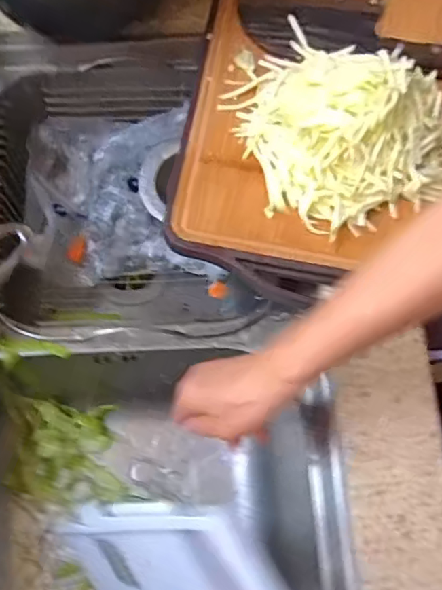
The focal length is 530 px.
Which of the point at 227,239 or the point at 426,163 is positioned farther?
the point at 426,163

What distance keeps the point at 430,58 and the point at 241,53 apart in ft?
0.612

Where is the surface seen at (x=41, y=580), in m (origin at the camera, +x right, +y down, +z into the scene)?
(-0.213, 0.342, 0.568)

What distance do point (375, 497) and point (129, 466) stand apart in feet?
1.040

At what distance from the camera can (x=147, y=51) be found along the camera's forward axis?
676 millimetres

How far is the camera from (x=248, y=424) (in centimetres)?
41.5

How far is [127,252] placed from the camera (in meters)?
0.699

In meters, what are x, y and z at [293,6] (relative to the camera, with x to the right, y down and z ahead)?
(0.069, -0.295, 0.666)

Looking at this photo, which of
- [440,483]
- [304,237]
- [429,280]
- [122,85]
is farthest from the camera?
[122,85]

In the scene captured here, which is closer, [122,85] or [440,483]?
[440,483]

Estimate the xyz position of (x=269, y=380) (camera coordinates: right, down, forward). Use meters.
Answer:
(0.035, 0.065, 0.402)

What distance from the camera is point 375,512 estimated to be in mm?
462

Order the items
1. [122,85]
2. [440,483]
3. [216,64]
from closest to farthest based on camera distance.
[440,483]
[216,64]
[122,85]

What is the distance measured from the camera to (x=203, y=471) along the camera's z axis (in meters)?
0.666

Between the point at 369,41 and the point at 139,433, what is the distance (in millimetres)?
499

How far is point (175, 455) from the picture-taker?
668 mm

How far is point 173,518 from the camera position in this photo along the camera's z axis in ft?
1.267

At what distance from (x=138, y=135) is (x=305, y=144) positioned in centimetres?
23.4

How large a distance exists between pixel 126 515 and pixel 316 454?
0.195 meters

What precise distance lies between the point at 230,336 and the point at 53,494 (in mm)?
308

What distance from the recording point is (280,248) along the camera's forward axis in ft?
1.779

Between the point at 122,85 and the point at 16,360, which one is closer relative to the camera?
the point at 16,360

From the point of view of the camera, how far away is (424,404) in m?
0.512
